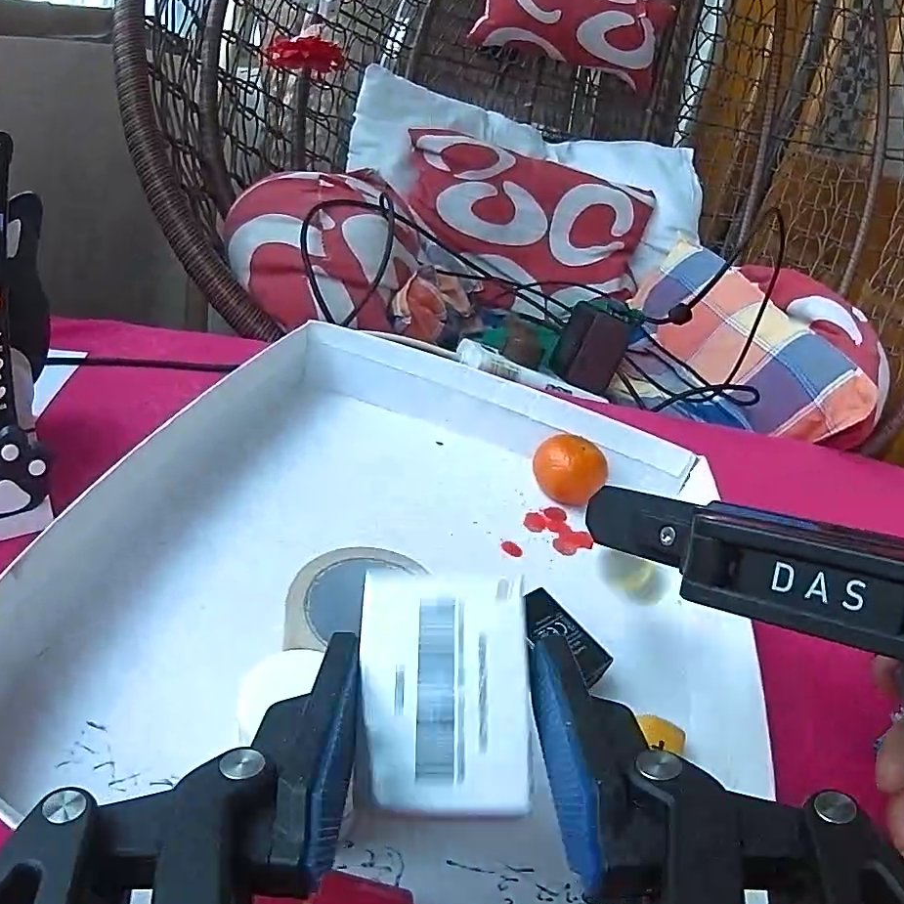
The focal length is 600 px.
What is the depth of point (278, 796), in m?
0.075
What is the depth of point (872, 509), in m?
0.434
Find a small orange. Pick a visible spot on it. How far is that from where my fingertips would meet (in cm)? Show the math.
Where the fingertips would meet: at (443, 666), depth: about 13.1 cm
Small orange: at (569, 464), depth: about 31.2 cm
Forward = object depth - fingertip depth = 31.2 - 13.1 = 18.1 cm
Right of the fingertips: about 6.6 cm
Down from the fingertips: about -5.9 cm
Distance = sqrt(forward^2 + right^2 + down^2) = sqrt(18.1^2 + 6.6^2 + (-5.9)^2) = 20.1 cm
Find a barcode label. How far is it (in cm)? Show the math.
Location: (439, 614)
Edge pixels: (435, 780), (437, 598)
Size in pixels = sqrt((437 - 435)^2 + (780 - 598)^2) = 182 px
True size: about 3.3 cm
Depth = focal length * true size / size in pixels = 600 * 3.3 / 182 = 10.9 cm
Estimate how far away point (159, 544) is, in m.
0.228
